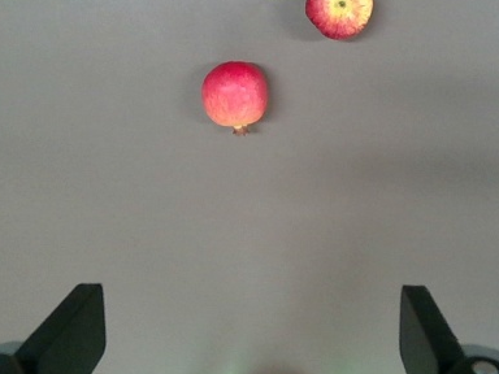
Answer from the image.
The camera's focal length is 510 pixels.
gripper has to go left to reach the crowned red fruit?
Yes
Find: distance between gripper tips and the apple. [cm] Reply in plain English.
The straight-line distance between the gripper tips and the apple is 42.8 cm.
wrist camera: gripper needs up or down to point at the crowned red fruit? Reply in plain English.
To face the crowned red fruit head-on, the arm should shift in its camera frame up.
